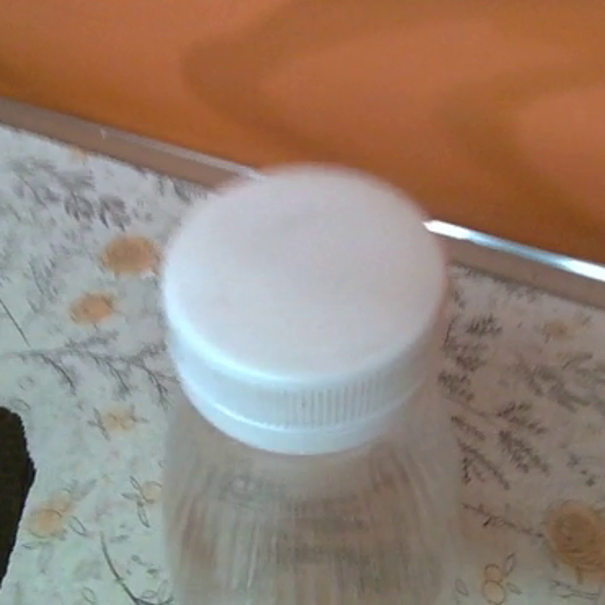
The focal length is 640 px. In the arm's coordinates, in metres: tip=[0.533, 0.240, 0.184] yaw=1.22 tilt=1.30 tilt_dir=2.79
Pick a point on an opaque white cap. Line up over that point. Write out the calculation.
Opaque white cap: pixel (304, 295)
Spot straight below the gripper: (327, 432)
Error right in the image ≈ -0.003 m
Error up in the image ≈ 0.002 m
Image right, in the arm's axes = (cos(yaw), sin(yaw)) = (cos(1.22), sin(1.22)) = (0.344, 0.939)
Image up, in the arm's axes = (-sin(yaw), cos(yaw)) = (-0.939, 0.344)
Move = error right · image right + error up · image up = -0.003 · (0.344, 0.939) + 0.002 · (-0.939, 0.344) = (-0.003, -0.002) m
Goal = tip + move = (0.533, 0.240) + (-0.003, -0.002) = (0.530, 0.238) m
Distance to move = √((-0.003)² + (-0.002)²) = 0.004 m
Lined up before the move (within 0.02 m)? 0.004 < 0.02, so yes
